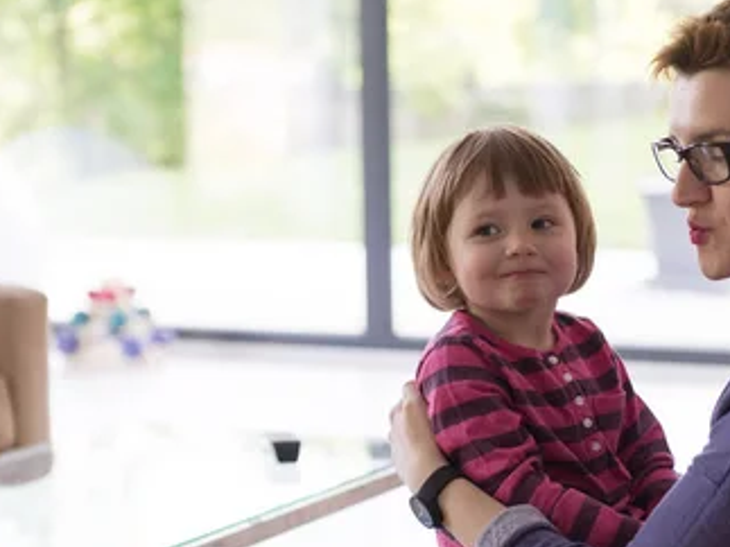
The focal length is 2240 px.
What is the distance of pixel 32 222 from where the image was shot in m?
6.75

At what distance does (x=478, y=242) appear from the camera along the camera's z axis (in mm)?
2453

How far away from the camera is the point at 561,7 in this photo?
22.0ft

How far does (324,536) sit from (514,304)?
239cm

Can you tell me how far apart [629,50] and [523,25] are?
13.5 inches

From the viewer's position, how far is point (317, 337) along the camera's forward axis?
7202mm

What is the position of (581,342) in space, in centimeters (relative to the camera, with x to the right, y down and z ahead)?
(24, 8, 253)

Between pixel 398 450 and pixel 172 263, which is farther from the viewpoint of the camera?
pixel 172 263

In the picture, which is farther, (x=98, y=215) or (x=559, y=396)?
(x=98, y=215)

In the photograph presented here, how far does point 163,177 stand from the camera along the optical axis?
737cm

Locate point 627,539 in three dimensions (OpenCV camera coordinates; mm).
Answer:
(257, 260, 2203)

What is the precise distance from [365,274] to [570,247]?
4622 millimetres

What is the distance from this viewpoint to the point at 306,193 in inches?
282

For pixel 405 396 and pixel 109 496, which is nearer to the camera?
pixel 405 396

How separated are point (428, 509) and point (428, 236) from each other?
16.2 inches

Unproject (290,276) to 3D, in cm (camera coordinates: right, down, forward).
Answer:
(-24, 1, 728)

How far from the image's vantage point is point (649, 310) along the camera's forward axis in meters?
6.74

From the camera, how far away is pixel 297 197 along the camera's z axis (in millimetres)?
7185

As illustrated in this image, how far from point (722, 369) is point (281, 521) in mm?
3283

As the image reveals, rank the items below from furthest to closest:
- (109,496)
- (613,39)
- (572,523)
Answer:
(613,39) → (109,496) → (572,523)

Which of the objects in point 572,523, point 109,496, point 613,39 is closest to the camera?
point 572,523

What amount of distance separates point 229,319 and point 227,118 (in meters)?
0.67

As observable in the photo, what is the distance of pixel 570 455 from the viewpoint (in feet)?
7.73
